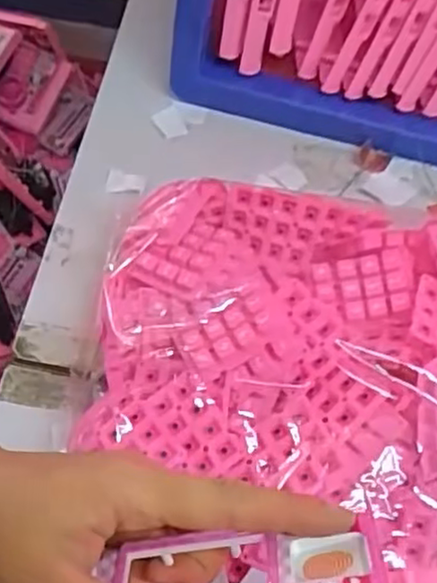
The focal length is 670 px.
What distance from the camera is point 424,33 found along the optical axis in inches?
20.54

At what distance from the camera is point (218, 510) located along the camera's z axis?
0.772 feet

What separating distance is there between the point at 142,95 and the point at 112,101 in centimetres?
2.6

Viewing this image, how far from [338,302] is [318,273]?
0.02 meters

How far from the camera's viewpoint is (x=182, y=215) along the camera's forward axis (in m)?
0.42

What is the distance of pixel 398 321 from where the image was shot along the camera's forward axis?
1.313 ft

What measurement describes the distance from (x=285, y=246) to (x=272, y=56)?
19.3cm

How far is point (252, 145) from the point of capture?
1.859ft

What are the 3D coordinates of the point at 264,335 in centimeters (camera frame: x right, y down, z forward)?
(2.4, 2.6, 37.3)

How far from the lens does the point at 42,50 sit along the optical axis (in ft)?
3.65

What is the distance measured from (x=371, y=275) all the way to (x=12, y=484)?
254 millimetres

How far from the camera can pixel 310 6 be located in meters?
0.61

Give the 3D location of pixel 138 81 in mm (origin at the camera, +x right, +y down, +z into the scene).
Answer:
(-71, -170, 596)

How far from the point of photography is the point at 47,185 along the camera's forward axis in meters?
0.96

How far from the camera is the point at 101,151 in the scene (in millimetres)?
533

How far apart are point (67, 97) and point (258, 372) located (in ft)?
2.85

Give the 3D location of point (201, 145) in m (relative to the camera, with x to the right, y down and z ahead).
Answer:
(-0.017, -0.110, 0.560)
